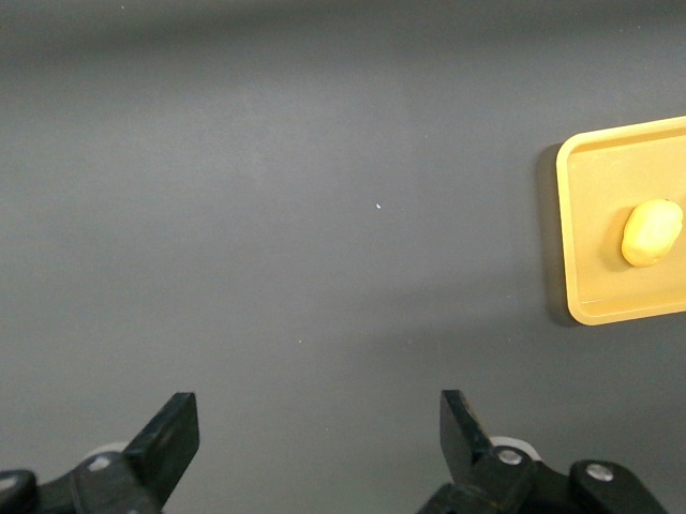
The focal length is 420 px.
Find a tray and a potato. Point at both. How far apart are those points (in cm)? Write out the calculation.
Tray: at (573, 237), depth ≈ 57.5 cm
Potato: at (651, 233), depth ≈ 53.9 cm
Gap in the image plane ≈ 8.2 cm
Depth gap = 57.5 - 53.9 = 3.6 cm
Total distance = √(gap in the image plane² + depth gap²) = √(8.2² + 3.6²) = 9.0 cm
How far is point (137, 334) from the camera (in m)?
0.601
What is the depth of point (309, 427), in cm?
62.2
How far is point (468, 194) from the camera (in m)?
0.572
